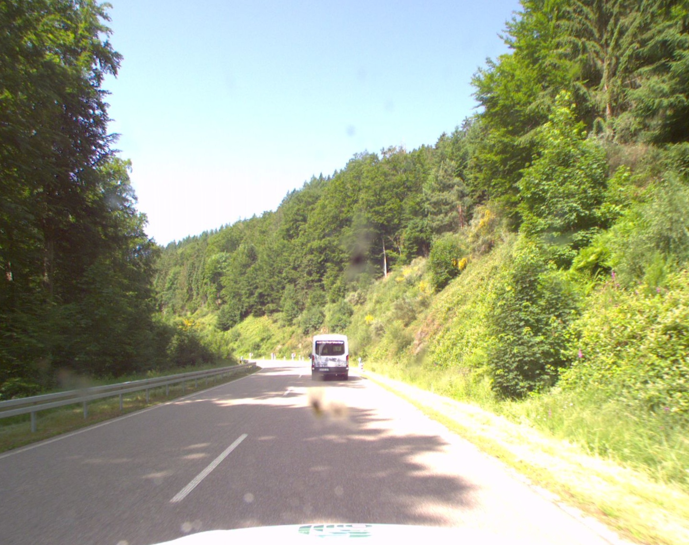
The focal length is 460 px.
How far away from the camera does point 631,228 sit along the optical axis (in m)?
15.0

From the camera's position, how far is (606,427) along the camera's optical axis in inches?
299

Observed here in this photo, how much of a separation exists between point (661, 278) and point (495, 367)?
15.4 feet

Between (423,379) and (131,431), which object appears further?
(423,379)

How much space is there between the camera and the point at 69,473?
5615 mm

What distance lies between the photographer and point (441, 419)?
9.96 meters

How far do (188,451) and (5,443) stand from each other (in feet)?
12.1

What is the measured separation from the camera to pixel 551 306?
518 inches

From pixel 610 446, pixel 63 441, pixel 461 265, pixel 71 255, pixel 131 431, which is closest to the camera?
pixel 610 446

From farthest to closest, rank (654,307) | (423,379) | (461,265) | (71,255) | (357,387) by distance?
(461,265), (71,255), (423,379), (357,387), (654,307)

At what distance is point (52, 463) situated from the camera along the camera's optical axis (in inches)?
247

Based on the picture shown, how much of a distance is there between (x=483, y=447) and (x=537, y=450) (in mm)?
792

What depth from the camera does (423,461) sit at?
606 cm

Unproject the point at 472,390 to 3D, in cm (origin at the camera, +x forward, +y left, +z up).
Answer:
(1382, -388, -356)

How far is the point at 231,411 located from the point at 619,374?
927cm

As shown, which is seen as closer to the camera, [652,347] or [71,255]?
[652,347]

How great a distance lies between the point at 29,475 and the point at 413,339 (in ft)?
99.7

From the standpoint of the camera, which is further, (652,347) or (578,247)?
(578,247)

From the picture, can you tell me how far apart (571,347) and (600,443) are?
15.4 feet

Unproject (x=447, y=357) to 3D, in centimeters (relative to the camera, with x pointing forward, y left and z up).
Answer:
(2265, -509, -422)

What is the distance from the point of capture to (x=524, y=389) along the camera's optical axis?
1169cm

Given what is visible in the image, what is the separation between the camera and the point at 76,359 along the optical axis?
21929 mm

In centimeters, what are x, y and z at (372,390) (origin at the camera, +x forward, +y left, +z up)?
(1763, -107, -458)
